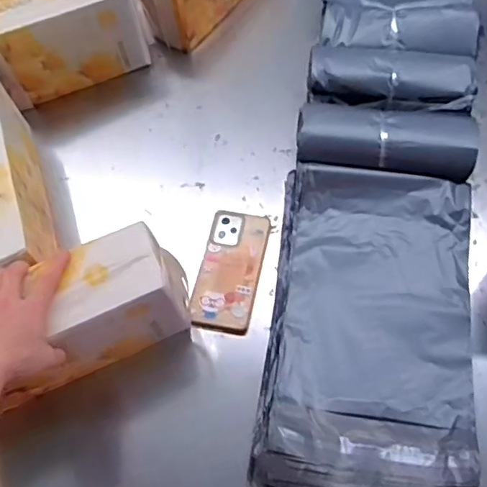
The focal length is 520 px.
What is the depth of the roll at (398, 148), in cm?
71.7
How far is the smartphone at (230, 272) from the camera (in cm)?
67.1
